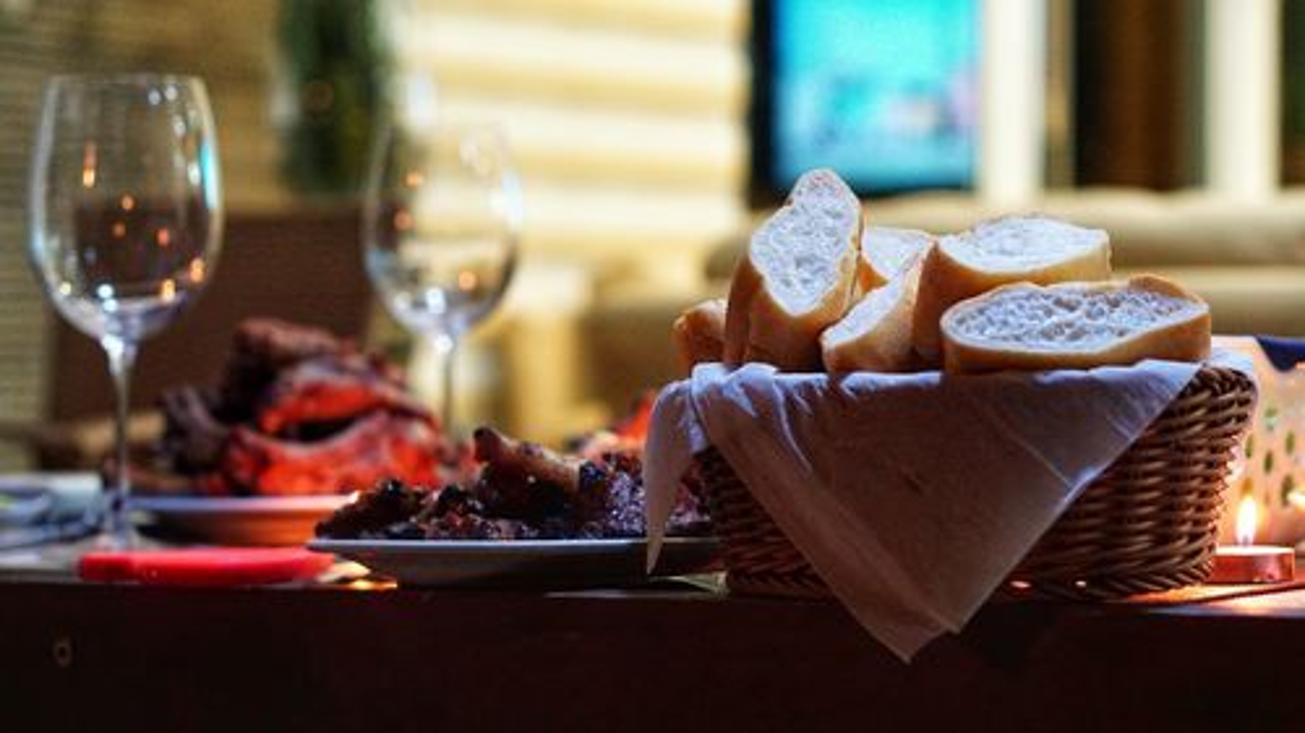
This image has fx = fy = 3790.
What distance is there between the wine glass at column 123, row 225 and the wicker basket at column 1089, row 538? Around 0.72 meters
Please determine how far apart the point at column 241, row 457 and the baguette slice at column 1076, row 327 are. Around 0.75 meters
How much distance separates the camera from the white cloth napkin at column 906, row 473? Around 1.53 meters
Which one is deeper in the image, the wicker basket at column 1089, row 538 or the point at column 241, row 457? The point at column 241, row 457
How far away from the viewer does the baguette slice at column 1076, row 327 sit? Around 1.55 meters
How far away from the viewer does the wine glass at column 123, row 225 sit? Around 2.06 meters
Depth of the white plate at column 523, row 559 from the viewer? Around 1.68 meters
